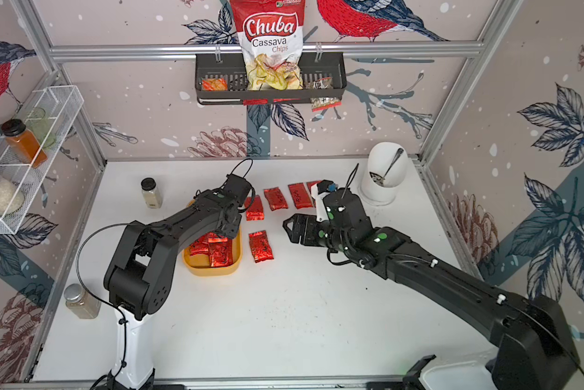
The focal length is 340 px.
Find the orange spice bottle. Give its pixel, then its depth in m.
(25, 146), 0.746 m
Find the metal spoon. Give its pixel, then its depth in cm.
(379, 180), 110.2 cm
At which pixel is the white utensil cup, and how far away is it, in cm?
(386, 166), 104.2 cm
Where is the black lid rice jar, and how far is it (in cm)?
(0, 197), 66.1 cm
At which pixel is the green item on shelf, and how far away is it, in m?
(41, 127), 0.768 m
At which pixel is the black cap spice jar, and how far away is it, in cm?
(150, 191), 103.3 cm
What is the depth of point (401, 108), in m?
1.149
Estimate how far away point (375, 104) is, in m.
1.142
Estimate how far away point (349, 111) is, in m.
1.160
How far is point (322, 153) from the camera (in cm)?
126.5
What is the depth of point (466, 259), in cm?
102.1
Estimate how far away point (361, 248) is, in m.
0.600
